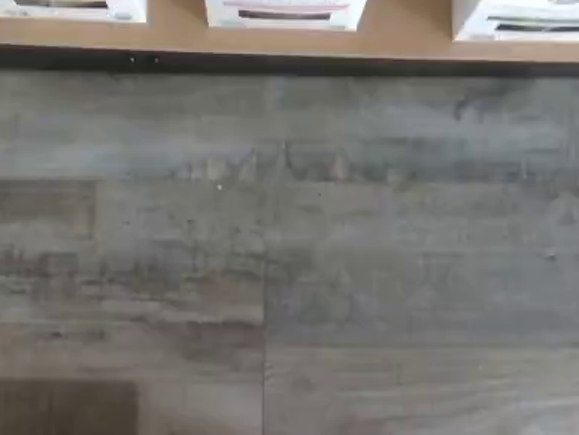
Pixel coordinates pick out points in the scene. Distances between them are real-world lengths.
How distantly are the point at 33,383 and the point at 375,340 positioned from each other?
0.959ft

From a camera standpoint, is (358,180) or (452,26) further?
(358,180)

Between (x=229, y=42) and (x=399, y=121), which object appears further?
(x=399, y=121)

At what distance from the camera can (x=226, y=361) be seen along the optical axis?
0.761 m

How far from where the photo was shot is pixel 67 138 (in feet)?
2.566

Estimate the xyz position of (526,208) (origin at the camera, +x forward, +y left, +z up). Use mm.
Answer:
(790, -205, 8)

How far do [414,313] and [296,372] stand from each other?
11.3cm

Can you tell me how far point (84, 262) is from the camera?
768 mm

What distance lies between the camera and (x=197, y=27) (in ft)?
2.394

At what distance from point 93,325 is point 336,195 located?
0.238m

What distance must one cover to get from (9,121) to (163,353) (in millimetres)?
242

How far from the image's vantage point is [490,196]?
79.0 cm

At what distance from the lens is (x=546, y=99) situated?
80.6 centimetres

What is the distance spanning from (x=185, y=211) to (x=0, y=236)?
0.160 metres

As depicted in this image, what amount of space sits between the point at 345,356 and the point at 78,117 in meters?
0.311

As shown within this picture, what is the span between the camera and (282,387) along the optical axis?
0.760 metres

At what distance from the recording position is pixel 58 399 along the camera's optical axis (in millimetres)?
752

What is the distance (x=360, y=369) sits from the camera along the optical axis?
76.5cm

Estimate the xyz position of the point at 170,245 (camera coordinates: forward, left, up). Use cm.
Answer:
(77.3, 10.3, -2.4)

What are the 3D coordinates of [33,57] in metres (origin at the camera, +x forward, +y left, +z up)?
(0.755, 0.215, 0.134)
